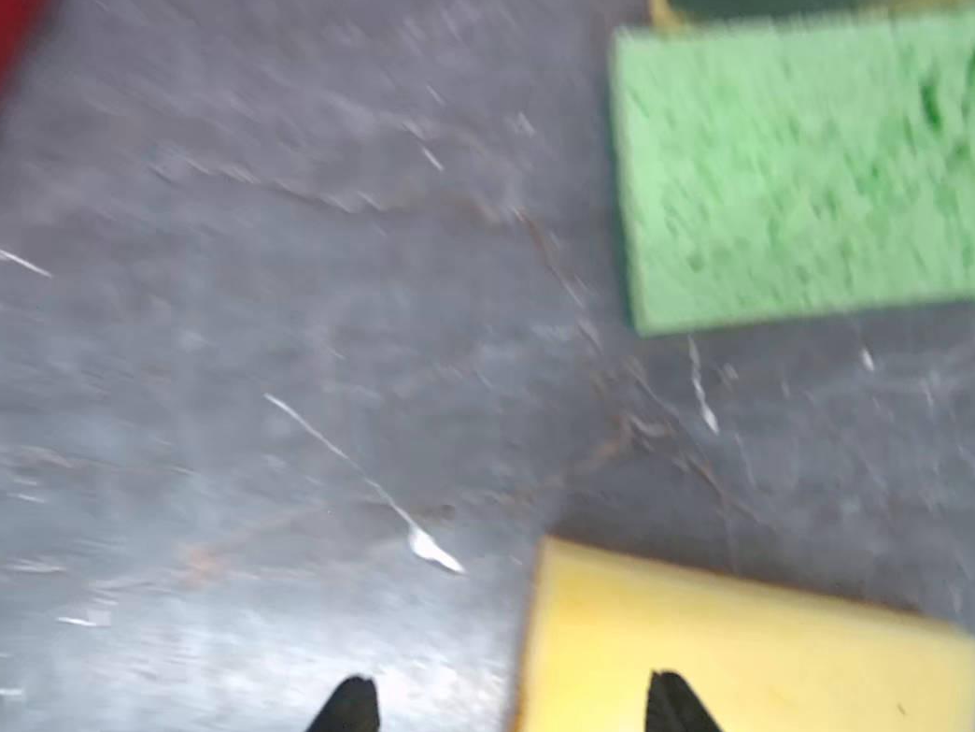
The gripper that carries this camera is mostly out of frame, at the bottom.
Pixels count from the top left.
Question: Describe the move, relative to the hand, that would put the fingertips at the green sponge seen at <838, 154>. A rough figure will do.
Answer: Right by 83 mm, up by 56 mm, forward by 104 mm.

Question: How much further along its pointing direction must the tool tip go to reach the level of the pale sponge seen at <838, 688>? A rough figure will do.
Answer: 42 mm.

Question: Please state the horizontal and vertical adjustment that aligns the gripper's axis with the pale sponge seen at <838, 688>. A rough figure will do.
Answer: Right by 80 mm, down by 52 mm.

